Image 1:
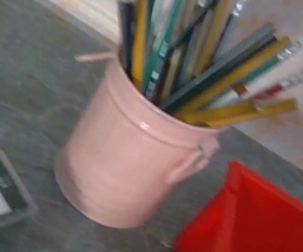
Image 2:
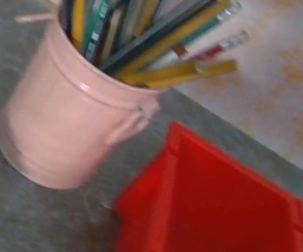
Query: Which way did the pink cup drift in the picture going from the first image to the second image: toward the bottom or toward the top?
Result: toward the top
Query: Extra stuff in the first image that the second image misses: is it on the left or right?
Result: left
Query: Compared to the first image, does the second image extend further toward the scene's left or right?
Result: right
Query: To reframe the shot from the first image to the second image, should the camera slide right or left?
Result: right
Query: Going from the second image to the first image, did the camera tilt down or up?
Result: up
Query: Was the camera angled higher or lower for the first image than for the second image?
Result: higher
